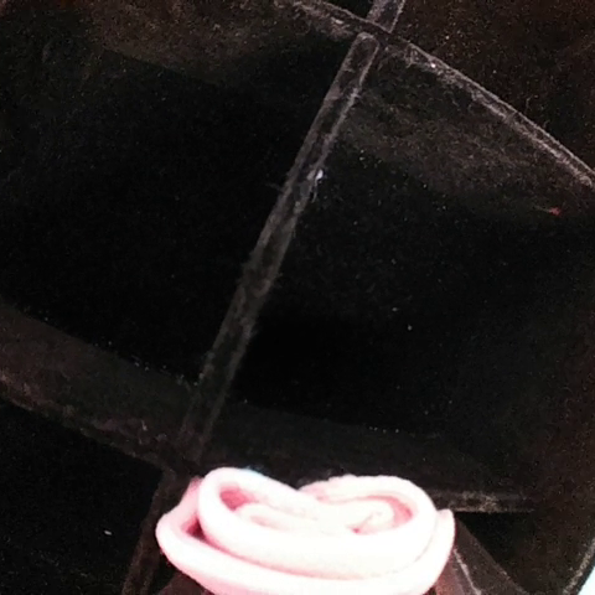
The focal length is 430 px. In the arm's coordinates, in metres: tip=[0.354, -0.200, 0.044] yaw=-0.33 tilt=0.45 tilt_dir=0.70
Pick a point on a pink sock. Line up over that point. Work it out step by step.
Pink sock: at (246, 533)
Going straight down, the gripper lands at: (307, 464)
Gap right in the picture ≈ -0.021 m
Gap up in the picture ≈ 0.018 m, after correcting for the viewing angle (in raw pixels, the point is below the landing spot)
Picture right, in the arm's axes = (cos(yaw), sin(yaw)) = (cos(-0.33), sin(-0.33)) = (0.946, -0.324)
Picture up, in the arm's axes = (-sin(yaw), cos(yaw)) = (0.324, 0.946)
Move = gap right · picture right + gap up · picture up = -0.021 · (0.946, -0.324) + 0.018 · (0.324, 0.946) = (-0.014, 0.024) m
Target = tip + move = (0.354, -0.200) + (-0.014, 0.024) = (0.340, -0.176) m
Length of the move = √((-0.014)² + 0.024²) = 0.028 m
Lined up before the move (within 0.02 m)? 0.028 ≥ 0.02, so no
